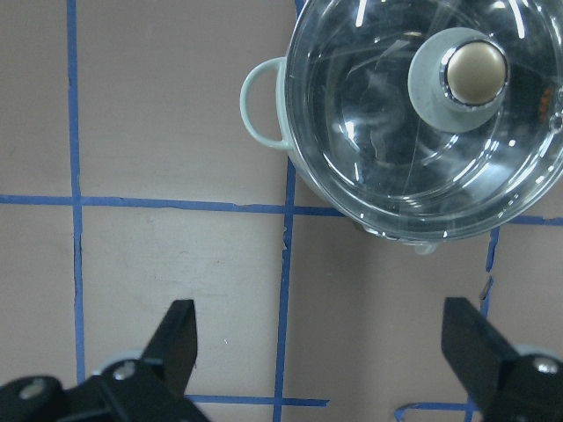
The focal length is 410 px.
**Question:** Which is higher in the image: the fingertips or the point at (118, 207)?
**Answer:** the point at (118, 207)

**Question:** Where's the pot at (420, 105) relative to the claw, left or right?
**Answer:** right

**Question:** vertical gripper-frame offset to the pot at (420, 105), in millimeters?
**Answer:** 82 mm up

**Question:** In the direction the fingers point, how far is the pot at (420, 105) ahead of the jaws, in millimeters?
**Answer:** approximately 147 mm

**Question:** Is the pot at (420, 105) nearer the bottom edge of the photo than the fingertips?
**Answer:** no

